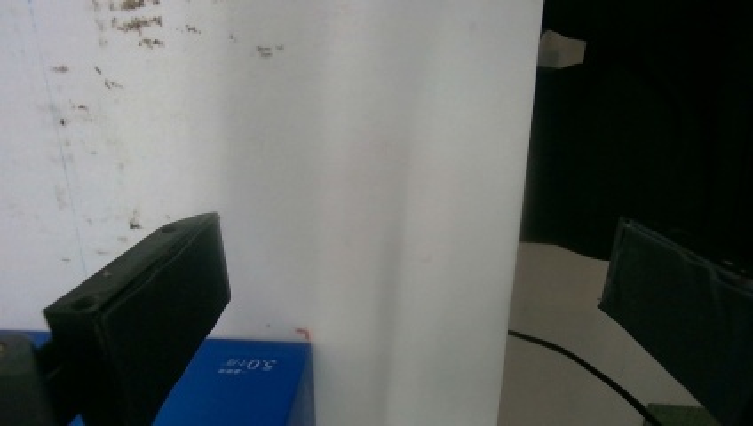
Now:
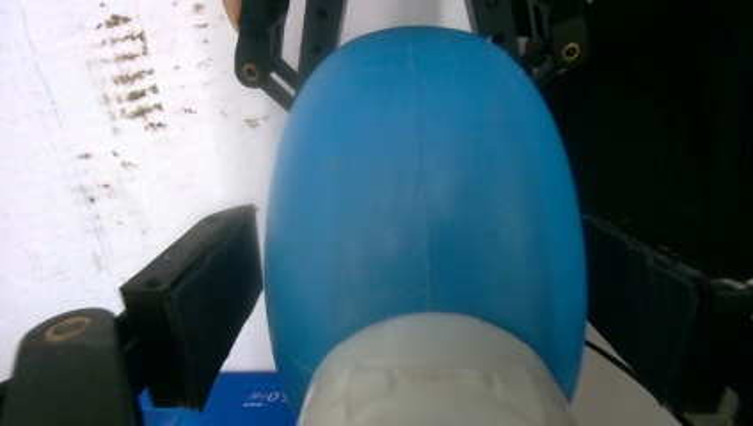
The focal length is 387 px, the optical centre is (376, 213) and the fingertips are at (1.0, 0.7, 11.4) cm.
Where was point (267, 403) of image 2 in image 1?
[246, 371]
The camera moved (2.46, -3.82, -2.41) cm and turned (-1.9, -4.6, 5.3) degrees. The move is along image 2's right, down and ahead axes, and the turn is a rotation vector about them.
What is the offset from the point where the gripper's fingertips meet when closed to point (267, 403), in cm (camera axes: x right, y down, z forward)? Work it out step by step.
In image 1: (246, 371)
Lens distortion: small
Without the rotation = (246, 371) rotated by (1.9, 4.6, -5.3) degrees = (295, 362)
Shift in y = 362 - 403 = -41 px
Pixels from centre = 362 - 213 = 149 px
Depth = (focal length · move down - pixels from centre · move ahead) / shift = (387 · (-3.82) - 149 · (-2.41)) / (-41) = (-1478.34 - (-359.09)) / (-41) = -1119.25 / (-41) = 27.3 cm
Right of the camera = (x - centre x) · depth / focal length = (267 - 376) · 27.3 / 387 = -7.7 cm
Down from the camera = (y - centre y) · depth / focal length = (403 - 213) · 27.3 / 387 = 13.4 cm
Offset = (right, down, depth) - fingertips = (-7.7, 13.4, 27.3) - (1.0, 0.7, 11.4) = (-8.7, 12.7, 15.9) cm
Between the fingers? no
